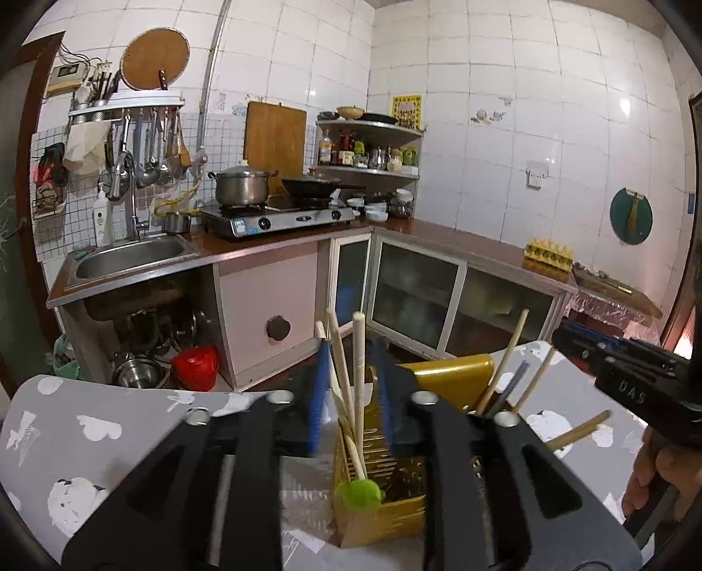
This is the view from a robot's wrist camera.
For point column 152, row 347 versus point column 301, row 121, the deeper object is point column 301, row 121.
Point column 481, row 440 appears at a camera distance of 63 millimetres.
As the crow flies, point column 501, row 354 to point column 478, row 153 is 1518 millimetres.
